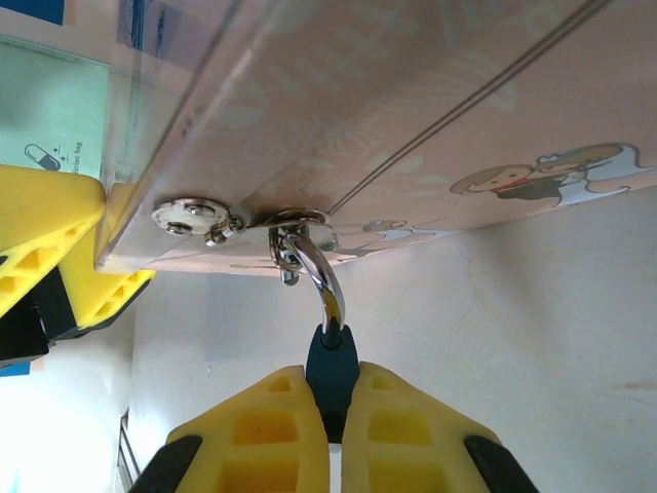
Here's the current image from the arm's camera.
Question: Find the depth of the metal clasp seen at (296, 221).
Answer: 7.9 cm

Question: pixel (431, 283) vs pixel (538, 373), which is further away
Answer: pixel (431, 283)

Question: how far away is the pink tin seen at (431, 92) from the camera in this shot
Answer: 4.3 cm

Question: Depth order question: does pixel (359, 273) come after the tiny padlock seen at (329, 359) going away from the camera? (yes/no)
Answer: yes

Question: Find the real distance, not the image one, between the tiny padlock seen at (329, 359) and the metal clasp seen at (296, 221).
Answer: 3.2 cm

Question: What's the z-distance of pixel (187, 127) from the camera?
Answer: 4.7 cm

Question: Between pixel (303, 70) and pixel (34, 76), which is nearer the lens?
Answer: pixel (303, 70)

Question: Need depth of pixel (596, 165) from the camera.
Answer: 6.8 cm

